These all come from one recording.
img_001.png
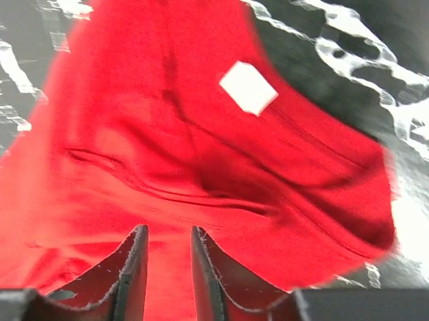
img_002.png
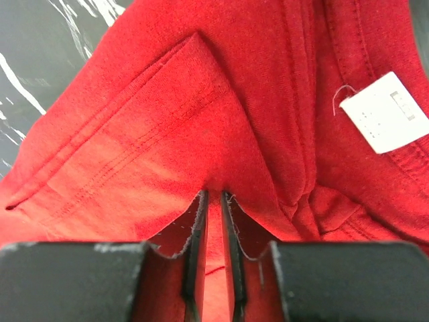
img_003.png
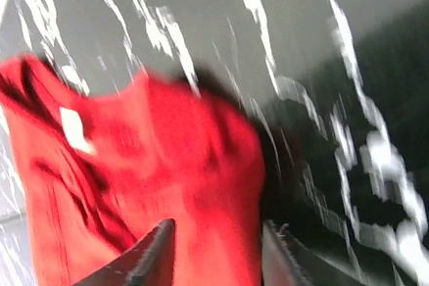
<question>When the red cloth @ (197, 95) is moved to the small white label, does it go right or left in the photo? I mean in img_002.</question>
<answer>right</answer>
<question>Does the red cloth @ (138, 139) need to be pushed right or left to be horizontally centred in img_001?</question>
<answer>right</answer>
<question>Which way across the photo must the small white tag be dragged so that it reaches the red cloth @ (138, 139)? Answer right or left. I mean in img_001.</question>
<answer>left</answer>
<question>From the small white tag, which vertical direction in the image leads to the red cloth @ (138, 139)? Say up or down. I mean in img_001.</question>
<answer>down</answer>
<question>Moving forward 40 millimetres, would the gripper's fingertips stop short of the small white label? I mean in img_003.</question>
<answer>yes</answer>
